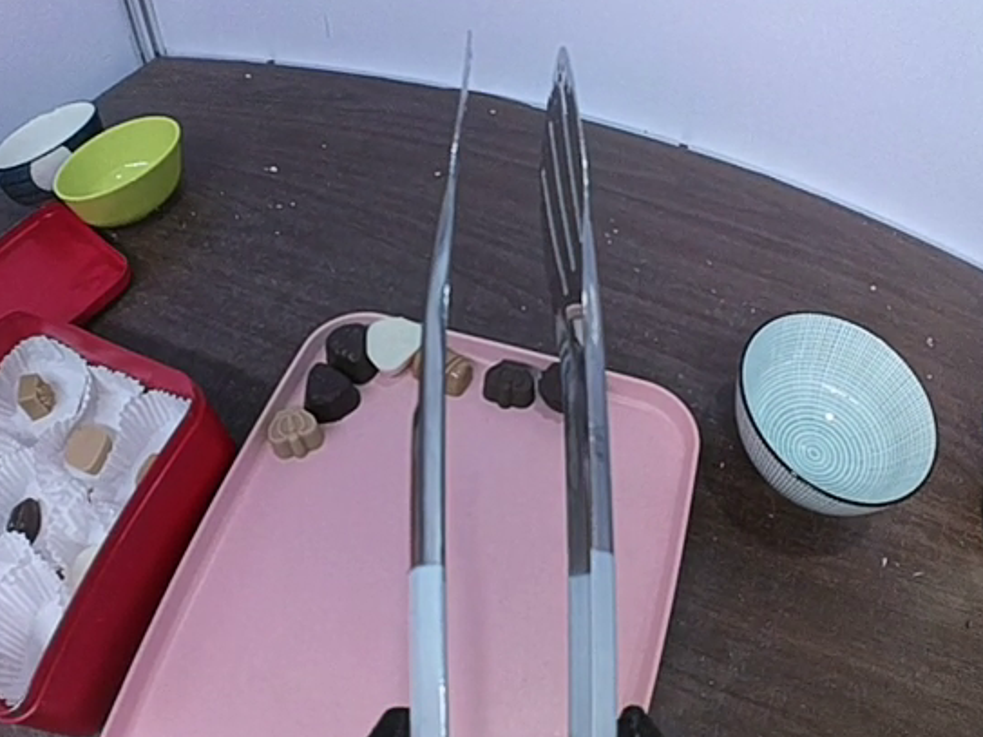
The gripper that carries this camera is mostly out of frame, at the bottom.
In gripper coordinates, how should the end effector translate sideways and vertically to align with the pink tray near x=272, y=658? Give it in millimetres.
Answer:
left: 106 and down: 116
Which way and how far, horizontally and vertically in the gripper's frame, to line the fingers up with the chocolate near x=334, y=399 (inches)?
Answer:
left: 3.5 and down: 1.3
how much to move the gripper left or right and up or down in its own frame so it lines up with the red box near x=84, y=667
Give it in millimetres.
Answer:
left: 184 and down: 100
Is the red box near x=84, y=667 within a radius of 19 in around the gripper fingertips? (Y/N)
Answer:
Y
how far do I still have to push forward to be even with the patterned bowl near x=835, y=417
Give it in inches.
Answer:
8.5
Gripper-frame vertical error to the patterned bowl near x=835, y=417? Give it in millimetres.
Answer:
down: 43
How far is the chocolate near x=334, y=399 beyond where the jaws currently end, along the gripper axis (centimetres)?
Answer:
22.0
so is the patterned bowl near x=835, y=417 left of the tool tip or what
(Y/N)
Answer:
N
